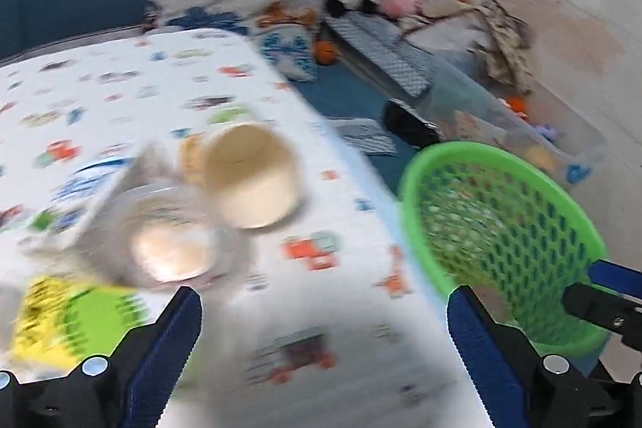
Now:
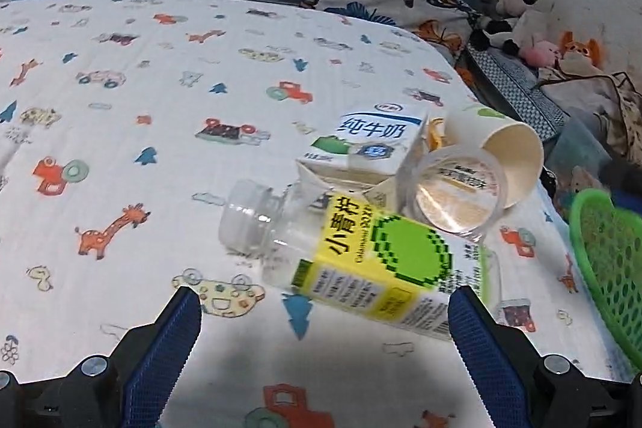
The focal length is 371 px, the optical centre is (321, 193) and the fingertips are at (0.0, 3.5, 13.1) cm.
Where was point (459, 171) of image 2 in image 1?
[162, 213]
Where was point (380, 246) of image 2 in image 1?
[72, 328]
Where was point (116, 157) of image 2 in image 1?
out of view
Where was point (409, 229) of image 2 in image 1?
[99, 301]
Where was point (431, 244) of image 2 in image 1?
[124, 312]
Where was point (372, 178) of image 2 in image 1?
[58, 254]
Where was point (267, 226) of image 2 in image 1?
[2, 321]
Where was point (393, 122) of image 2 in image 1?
[105, 171]
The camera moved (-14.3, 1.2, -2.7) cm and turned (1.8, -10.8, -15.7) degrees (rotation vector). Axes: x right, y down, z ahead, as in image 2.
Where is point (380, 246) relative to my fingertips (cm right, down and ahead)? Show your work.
Match in image 1: (72, 328)
Lens distortion: too large to triangulate
Depth by eye ≈ 19.0 cm
Right of the camera = (x − centre x) × depth ÷ focal length = (380 − 321) × 19.0 ÷ 371 = 3.0 cm
Down from the camera = (y − centre y) × depth ÷ focal length = (246 − 193) × 19.0 ÷ 371 = 2.7 cm
Offset = (right, down, depth) − fingertips = (3.0, 2.7, 19.0) − (0.0, 3.5, 13.1) = (3.0, -0.8, 5.9) cm
Between the fingers? no
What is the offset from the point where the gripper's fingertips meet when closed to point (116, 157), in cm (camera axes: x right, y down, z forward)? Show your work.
Match in image 1: out of view, so can't triangulate
Depth by eye ≈ 23.9 cm
Right of the camera ≈ -14.8 cm
Down from the camera ≈ -2.6 cm
Offset = (right, down, depth) − fingertips = (-14.8, -2.6, 23.9) − (0.0, 3.5, 13.1) = (-14.8, -6.1, 10.8) cm
Between the fingers? no
